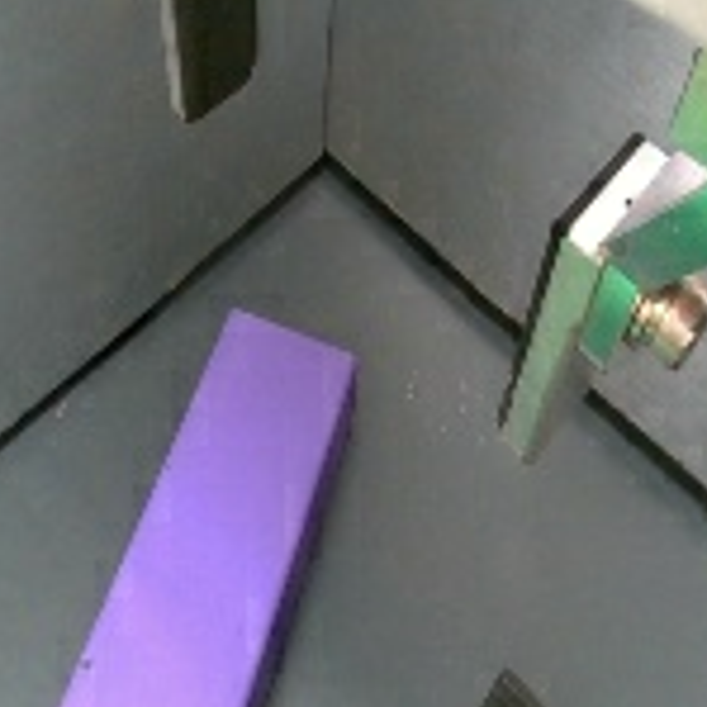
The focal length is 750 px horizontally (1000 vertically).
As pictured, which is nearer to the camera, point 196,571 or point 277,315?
point 196,571

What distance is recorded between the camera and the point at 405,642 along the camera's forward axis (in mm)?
291

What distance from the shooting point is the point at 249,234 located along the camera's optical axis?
39.2cm

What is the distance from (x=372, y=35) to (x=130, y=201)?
0.14 m

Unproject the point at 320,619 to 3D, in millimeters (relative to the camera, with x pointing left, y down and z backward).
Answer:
(13, 79, -294)

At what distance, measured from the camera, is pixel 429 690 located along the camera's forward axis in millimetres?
282

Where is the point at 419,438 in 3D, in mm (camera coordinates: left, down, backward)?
(-29, 29, -336)

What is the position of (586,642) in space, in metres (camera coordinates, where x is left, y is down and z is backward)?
(-0.091, 0.085, -0.295)

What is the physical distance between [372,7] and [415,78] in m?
0.04

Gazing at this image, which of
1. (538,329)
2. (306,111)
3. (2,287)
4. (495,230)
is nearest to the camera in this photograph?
(538,329)

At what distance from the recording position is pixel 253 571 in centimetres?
26.3

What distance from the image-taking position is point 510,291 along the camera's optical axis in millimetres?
359

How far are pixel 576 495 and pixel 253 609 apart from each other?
15.0cm

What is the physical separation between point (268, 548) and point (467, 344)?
140 mm

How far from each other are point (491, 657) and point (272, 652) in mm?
87

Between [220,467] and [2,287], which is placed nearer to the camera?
[220,467]

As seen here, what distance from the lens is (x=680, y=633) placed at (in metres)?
0.30

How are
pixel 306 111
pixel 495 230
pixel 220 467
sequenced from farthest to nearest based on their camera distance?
pixel 306 111
pixel 495 230
pixel 220 467

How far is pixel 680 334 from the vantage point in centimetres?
12.0

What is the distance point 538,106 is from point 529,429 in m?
0.24

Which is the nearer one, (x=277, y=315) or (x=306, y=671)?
(x=306, y=671)

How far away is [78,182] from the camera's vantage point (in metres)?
0.33

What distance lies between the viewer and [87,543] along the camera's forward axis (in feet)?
0.99
